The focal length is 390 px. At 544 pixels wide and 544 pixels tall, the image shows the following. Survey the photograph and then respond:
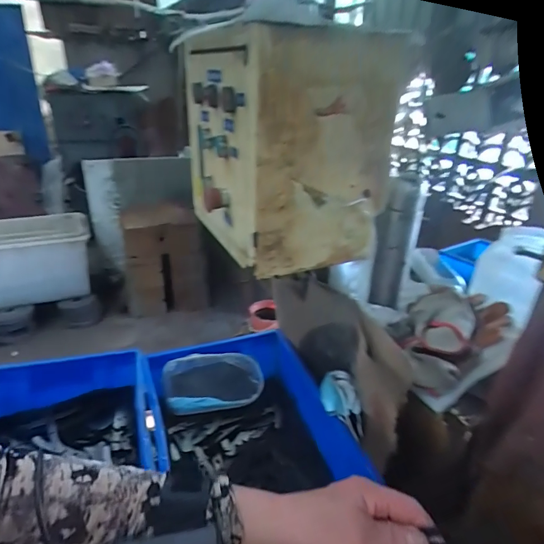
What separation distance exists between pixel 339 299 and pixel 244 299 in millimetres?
1679

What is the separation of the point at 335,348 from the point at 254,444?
24.1 cm

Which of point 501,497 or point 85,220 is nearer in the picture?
point 501,497

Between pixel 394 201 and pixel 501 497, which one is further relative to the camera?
pixel 394 201

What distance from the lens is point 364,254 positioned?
1.944 ft

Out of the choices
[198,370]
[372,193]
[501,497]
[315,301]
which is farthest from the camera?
[198,370]

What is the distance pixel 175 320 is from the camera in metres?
2.223

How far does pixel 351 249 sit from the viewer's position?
1.842 ft

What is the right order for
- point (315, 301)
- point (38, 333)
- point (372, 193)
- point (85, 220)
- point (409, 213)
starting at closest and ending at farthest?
point (372, 193)
point (409, 213)
point (315, 301)
point (38, 333)
point (85, 220)

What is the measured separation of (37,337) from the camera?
6.678 feet

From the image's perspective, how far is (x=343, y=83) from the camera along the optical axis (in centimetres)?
47.1

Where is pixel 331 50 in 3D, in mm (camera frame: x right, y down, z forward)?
(68, -254, 448)

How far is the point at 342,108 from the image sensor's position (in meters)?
0.487

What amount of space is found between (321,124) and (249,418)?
1.849 feet

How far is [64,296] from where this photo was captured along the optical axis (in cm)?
213.0

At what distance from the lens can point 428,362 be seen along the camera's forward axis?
1.767 feet

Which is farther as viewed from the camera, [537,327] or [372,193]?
[372,193]

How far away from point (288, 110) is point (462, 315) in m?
0.385

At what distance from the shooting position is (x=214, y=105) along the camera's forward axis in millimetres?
546

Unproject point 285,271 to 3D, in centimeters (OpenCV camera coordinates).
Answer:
(1.9, 0.0, 53.8)

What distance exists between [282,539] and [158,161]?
6.921ft

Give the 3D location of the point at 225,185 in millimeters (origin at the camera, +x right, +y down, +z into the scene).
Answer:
(-68, -127, 573)

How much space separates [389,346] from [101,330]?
1944 mm
